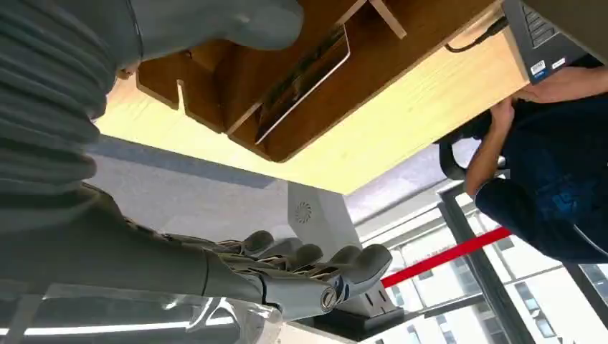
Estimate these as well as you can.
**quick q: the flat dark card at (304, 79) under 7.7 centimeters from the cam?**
No

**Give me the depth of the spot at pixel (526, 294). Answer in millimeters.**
About 2641 millimeters

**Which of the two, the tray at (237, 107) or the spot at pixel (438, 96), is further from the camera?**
The spot at pixel (438, 96)

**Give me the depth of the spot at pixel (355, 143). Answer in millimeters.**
About 463 millimeters

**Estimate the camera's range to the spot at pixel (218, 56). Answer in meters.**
About 0.198 meters

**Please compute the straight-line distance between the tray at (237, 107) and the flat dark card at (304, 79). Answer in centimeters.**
About 5.6 centimeters

